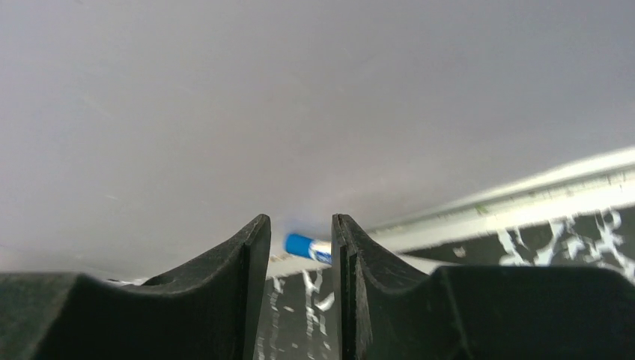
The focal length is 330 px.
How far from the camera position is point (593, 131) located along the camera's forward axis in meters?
0.138

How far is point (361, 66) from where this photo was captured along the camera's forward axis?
118 millimetres

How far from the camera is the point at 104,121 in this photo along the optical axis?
0.154 meters

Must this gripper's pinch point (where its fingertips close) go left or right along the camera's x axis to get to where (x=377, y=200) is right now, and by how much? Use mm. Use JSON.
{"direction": "right", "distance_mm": 45}

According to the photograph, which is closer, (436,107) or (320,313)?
(436,107)

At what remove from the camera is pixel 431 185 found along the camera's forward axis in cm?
18.5

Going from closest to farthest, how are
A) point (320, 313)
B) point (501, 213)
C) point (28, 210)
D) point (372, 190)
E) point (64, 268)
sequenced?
point (501, 213), point (372, 190), point (320, 313), point (28, 210), point (64, 268)

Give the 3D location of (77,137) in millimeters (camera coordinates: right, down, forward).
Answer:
(-124, -24, 166)

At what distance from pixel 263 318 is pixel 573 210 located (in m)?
0.214

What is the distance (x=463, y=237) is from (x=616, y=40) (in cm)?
10.5

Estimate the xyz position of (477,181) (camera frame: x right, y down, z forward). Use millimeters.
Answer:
(88, -1, 178)

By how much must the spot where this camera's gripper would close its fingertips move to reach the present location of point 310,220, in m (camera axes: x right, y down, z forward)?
(0.003, 0.010, 0.085)

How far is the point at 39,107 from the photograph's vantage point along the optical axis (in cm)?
14.8

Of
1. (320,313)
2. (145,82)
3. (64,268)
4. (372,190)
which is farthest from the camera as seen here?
(64,268)

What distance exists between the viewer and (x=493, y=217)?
16.9cm

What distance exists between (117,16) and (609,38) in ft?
0.529

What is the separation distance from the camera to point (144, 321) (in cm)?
4.6

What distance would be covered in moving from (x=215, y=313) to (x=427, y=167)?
136 mm

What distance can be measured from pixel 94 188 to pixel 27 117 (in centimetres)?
7.0

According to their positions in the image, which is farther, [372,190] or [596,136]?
[372,190]

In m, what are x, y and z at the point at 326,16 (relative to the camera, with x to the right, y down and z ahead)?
(0.003, -0.054, 0.104)

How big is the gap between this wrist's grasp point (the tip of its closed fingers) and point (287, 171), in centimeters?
4.3

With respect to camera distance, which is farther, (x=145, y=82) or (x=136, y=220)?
(x=136, y=220)

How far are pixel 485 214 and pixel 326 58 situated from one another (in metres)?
0.120

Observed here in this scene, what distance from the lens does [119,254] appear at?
338 mm

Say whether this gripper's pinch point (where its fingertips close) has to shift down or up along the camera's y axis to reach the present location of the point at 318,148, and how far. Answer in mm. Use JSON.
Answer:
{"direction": "up", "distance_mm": 35}

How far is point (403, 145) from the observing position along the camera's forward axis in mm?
158
